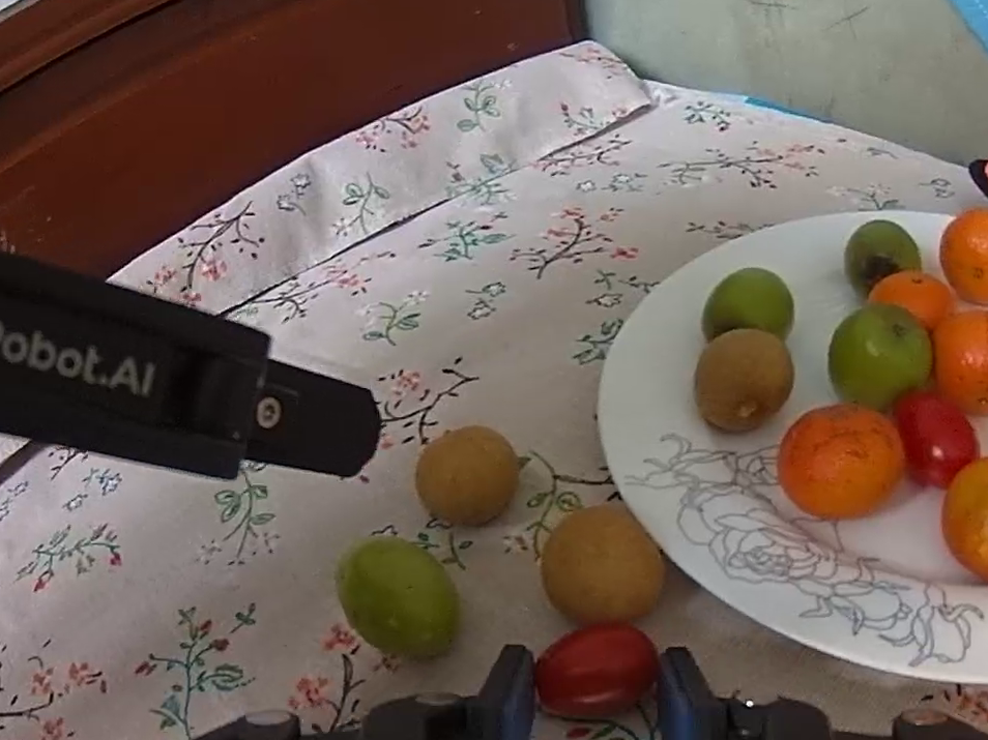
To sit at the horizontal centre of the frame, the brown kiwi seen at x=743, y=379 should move left.
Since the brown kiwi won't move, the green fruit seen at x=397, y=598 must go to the right in the image to meet it.
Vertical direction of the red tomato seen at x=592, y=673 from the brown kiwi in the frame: down
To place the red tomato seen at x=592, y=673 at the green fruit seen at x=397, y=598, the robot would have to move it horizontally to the left in the image.
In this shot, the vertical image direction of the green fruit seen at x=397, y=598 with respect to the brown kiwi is down.
